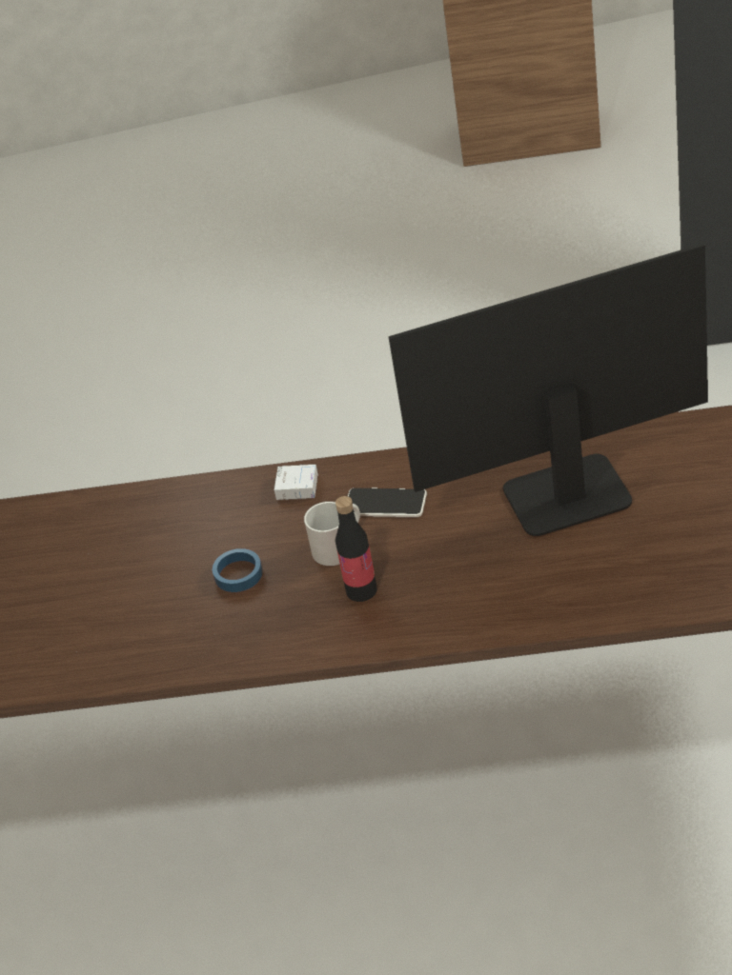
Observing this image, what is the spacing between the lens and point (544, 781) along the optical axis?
3.87 m

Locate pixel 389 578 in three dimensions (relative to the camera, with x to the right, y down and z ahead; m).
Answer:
(0.044, 0.173, 3.504)

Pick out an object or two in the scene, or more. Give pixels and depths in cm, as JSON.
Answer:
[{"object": "monitor", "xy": [555, 384], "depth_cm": 340.7}, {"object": "bottle", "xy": [354, 554], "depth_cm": 338.5}]

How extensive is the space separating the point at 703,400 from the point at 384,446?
1.34 m

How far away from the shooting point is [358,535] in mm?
3373

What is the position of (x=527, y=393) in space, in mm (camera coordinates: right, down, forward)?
(299, -174, 3402)

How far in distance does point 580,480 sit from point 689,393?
0.27 m

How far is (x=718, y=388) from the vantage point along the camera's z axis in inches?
185.69

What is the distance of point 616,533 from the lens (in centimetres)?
350.7

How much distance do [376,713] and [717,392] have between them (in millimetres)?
1312

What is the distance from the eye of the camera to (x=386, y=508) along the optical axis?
11.930ft

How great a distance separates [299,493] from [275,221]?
2053 millimetres

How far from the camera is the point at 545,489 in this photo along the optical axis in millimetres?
3610

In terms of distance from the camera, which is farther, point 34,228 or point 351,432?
point 34,228

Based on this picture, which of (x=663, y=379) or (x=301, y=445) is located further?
(x=301, y=445)

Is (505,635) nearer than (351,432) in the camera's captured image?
Yes

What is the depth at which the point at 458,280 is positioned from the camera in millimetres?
5220

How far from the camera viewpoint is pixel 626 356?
3.42 m
